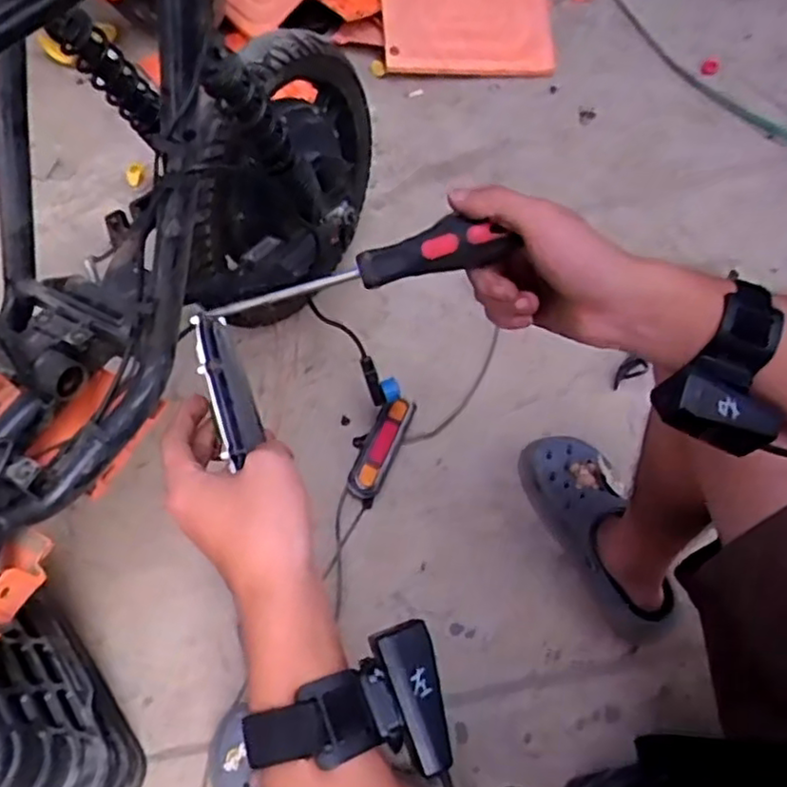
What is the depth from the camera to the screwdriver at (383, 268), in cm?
42.1
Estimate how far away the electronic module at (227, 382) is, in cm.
41.6
